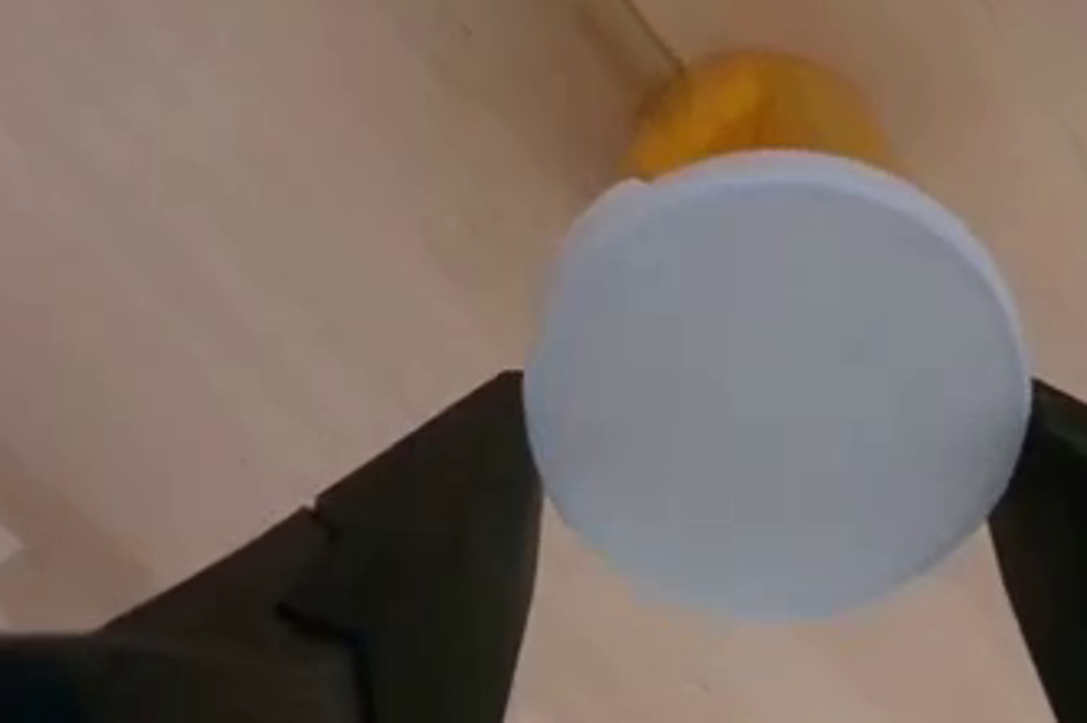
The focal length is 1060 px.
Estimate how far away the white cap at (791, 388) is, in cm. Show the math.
Real span ≈ 4.2 cm
Opposite edges: (545, 318), (1017, 453)
Span in pixels = sqrt((1017 - 545)^2 + (453 - 318)^2) = 491 px
Distance = focal length * real span / span in pixels = 1060 * 4.2 / 491 = 9.1 cm
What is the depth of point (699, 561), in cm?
9.5
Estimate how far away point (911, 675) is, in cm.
18.7
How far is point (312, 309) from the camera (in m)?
0.165
